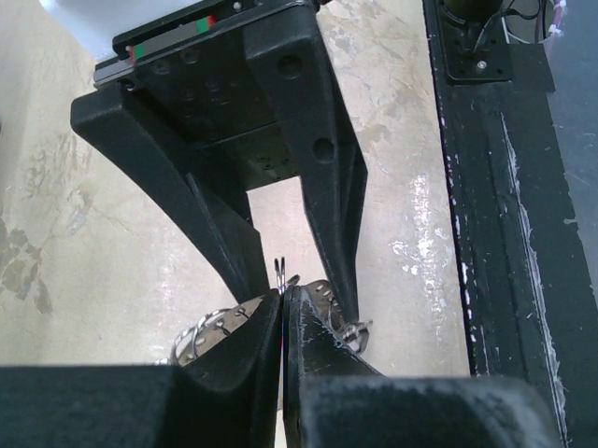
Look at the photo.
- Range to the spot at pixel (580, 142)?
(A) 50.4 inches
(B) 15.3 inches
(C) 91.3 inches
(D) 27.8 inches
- (B) 15.3 inches
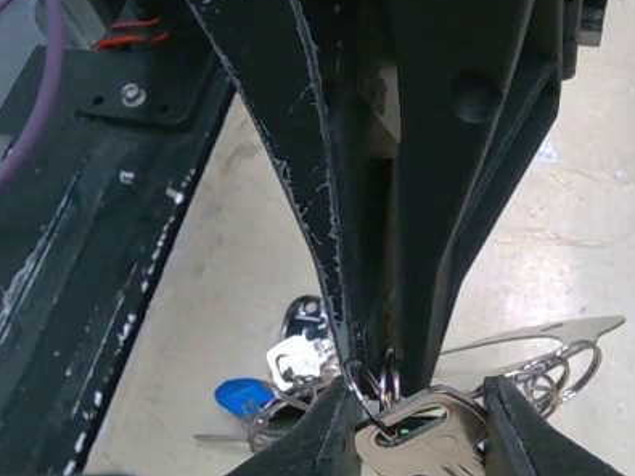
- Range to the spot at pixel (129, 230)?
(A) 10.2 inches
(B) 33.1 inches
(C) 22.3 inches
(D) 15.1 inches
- (D) 15.1 inches
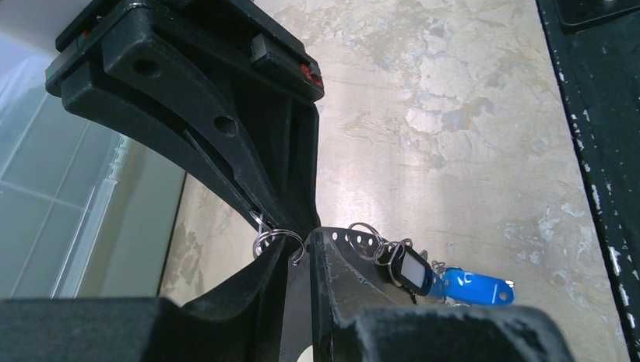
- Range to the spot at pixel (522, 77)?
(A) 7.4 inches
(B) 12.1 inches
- (B) 12.1 inches
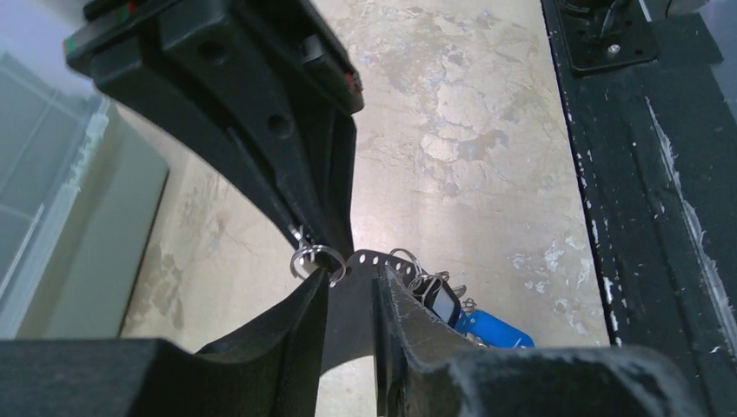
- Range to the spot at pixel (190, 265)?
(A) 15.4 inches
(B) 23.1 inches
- (A) 15.4 inches
